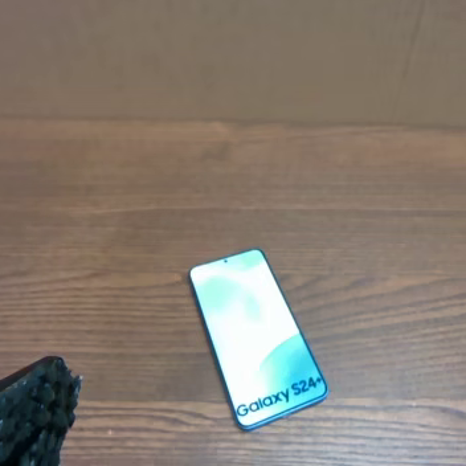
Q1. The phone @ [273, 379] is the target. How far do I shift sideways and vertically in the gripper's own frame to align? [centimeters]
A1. left by 0.7cm and down by 18.4cm

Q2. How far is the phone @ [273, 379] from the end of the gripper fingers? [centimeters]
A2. roughly 25.9cm

